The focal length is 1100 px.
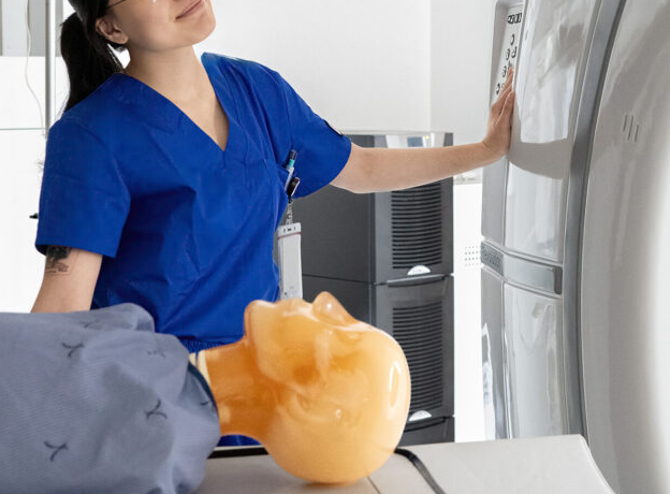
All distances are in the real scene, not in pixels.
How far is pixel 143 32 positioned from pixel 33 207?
1518mm

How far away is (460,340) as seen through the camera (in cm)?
339

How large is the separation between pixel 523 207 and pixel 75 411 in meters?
0.98

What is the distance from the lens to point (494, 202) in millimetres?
1866

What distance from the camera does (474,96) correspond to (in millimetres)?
4343

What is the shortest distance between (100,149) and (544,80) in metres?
0.65

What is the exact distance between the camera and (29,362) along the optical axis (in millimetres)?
895

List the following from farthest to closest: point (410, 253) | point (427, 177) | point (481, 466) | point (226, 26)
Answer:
point (226, 26) → point (410, 253) → point (427, 177) → point (481, 466)

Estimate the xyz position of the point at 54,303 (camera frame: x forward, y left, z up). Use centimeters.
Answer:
(140, 35, -7)

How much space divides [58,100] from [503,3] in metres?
1.40

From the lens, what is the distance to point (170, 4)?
59.8 inches

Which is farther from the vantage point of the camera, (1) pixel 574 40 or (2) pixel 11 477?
(1) pixel 574 40

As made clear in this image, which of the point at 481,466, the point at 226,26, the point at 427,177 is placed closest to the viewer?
the point at 481,466

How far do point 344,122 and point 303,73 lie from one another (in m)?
0.27

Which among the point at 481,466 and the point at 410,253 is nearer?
the point at 481,466

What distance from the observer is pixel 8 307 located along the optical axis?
9.69ft

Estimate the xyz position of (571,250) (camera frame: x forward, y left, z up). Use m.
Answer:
(1.57, -0.34, -0.01)

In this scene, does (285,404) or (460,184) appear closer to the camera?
(285,404)

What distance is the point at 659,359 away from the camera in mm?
1483

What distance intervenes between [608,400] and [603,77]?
0.45 m

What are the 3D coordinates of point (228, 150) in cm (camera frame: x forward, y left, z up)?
(153, 15, 13)

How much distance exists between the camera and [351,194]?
10.4 feet

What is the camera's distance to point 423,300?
10.6 ft
